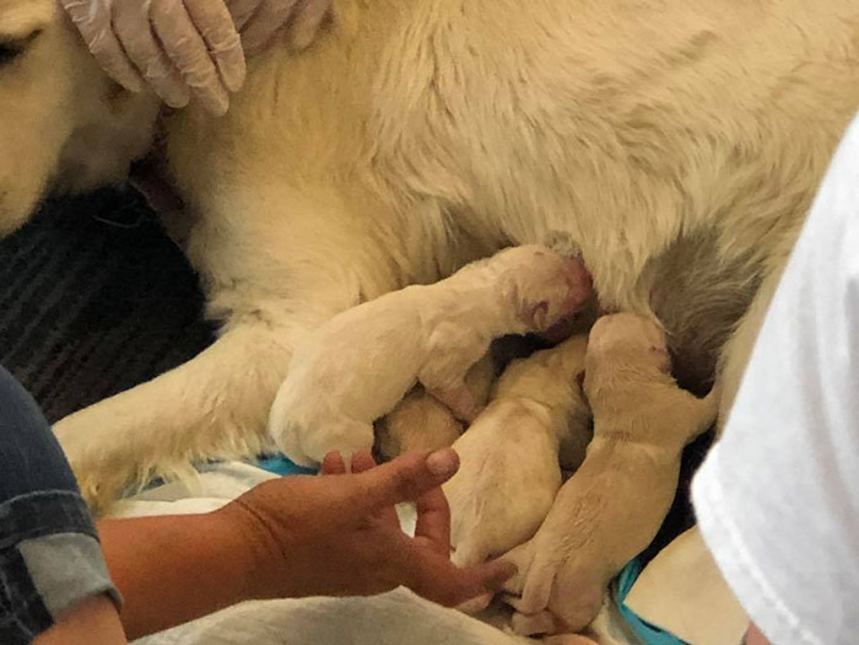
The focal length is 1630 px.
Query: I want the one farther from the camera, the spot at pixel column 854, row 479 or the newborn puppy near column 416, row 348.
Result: the newborn puppy near column 416, row 348
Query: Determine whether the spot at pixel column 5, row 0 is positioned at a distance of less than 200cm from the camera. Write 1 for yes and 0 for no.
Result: 1
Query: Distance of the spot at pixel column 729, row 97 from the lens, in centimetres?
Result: 94.6cm
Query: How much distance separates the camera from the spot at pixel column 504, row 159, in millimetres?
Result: 989mm
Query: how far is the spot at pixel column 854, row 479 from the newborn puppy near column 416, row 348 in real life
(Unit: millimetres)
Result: 413mm
